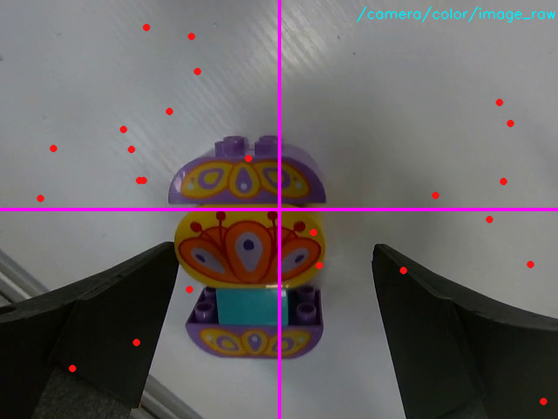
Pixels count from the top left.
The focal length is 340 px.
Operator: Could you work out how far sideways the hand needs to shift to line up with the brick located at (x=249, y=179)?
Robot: left by 0.9 cm
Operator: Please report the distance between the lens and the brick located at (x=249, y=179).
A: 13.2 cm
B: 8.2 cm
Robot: A
